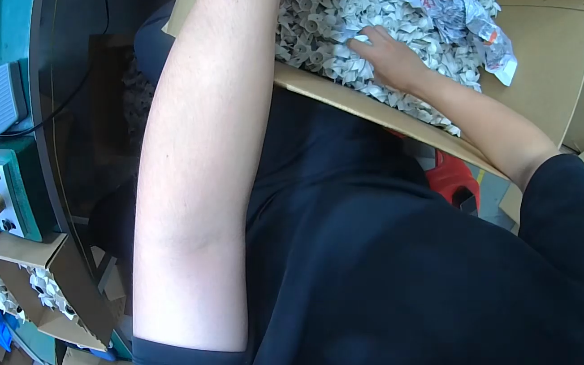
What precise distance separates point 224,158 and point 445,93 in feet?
1.141

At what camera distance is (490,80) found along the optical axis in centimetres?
46.1

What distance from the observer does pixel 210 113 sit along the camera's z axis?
159 mm

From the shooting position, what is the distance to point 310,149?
1.249 feet

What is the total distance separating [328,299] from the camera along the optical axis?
205 mm

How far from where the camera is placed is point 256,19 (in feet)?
0.509

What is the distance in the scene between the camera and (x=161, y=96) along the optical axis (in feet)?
0.523

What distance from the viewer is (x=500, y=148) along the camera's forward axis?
28.8 cm

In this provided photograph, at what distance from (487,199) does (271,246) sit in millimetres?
1394

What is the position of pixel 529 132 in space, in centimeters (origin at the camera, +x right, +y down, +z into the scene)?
(30.5, -6.2, 25.4)

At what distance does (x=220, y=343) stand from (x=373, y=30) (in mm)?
477

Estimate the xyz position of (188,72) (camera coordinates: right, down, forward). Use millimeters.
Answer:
(-65, -67, 153)

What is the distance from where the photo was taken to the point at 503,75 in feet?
1.288

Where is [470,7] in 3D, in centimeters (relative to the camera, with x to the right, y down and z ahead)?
(31.1, -31.2, 34.1)

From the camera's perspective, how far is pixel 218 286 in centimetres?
18.3
